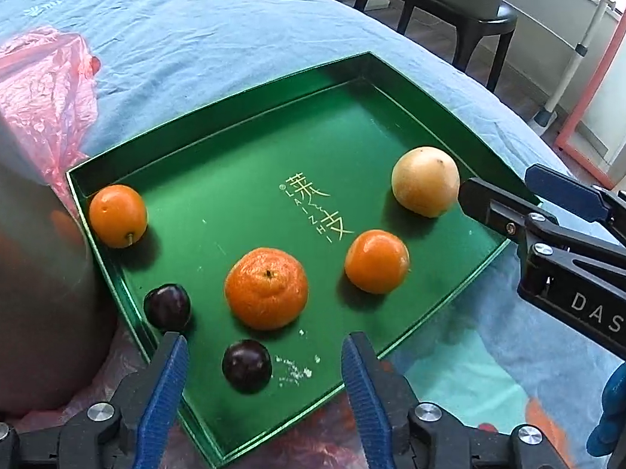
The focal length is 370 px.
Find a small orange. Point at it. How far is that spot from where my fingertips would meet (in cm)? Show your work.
Where the fingertips would meet: at (261, 343), depth ≈ 13.1 cm
Small orange: at (267, 287), depth ≈ 18.8 cm
Ahead = object depth - fingertip depth = 18.8 - 13.1 = 5.7 cm
Right of the fingertips ≈ 0.3 cm
Down from the fingertips ≈ -1.4 cm
Straight-line distance = sqrt(ahead^2 + right^2 + down^2) = sqrt(5.7^2 + 0.3^2 + (-1.4)^2) = 5.9 cm
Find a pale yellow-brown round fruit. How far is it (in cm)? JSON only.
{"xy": [427, 173], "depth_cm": 22.8}
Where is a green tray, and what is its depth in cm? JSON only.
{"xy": [287, 162], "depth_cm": 27.9}
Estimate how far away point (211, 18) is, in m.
0.412
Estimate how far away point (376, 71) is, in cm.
32.0
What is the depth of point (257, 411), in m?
0.190
